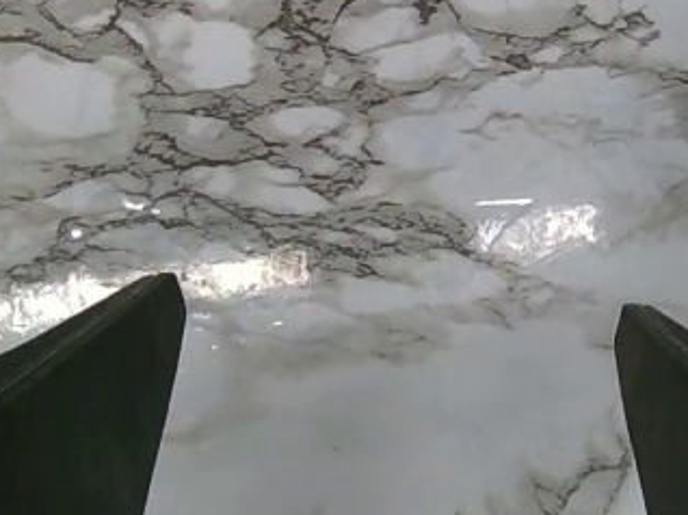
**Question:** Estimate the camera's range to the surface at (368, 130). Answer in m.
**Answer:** roughly 0.250 m

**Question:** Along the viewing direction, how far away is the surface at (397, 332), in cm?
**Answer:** roughly 24.5 cm

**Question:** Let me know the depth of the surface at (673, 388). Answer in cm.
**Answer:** roughly 11.6 cm

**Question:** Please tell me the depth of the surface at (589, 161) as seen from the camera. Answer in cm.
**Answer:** roughly 25.3 cm

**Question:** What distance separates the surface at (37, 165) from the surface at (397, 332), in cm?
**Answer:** roughly 11.1 cm

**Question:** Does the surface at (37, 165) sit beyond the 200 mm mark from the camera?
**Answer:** yes

